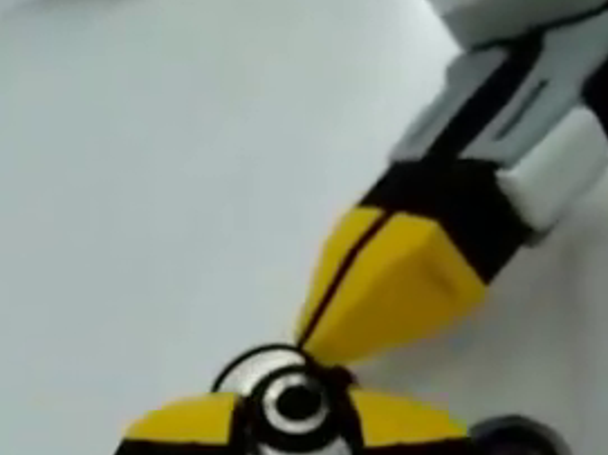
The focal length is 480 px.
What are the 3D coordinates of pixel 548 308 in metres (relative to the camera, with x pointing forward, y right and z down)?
(0.174, 0.099, 0.035)

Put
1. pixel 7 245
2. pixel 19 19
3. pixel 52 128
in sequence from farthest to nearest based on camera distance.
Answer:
pixel 19 19 → pixel 52 128 → pixel 7 245

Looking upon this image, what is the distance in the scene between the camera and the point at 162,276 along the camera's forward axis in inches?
7.77

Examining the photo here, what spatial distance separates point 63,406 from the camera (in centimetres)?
15.2

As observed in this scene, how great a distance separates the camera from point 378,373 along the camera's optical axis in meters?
0.16

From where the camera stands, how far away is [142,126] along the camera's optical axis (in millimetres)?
285

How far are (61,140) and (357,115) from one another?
0.19m

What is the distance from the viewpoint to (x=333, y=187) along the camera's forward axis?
0.23m

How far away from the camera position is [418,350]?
0.548ft

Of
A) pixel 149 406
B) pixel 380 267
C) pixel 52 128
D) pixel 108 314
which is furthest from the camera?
pixel 52 128

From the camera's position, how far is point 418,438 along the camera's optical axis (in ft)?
0.29

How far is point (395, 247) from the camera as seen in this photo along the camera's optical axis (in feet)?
0.40

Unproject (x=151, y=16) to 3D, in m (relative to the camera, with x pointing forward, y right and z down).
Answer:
(0.444, -0.159, -0.218)

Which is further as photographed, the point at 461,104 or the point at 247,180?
the point at 247,180

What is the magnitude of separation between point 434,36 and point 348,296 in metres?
0.31

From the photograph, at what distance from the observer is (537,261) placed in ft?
0.63

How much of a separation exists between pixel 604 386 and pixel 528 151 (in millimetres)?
105

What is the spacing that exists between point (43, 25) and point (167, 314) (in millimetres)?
475

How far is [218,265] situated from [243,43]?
0.24 metres

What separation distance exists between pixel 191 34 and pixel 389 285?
1.164 ft

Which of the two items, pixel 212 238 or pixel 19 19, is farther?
pixel 19 19

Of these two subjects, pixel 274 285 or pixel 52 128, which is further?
pixel 52 128

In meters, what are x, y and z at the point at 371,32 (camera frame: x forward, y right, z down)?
(0.374, 0.058, -0.162)
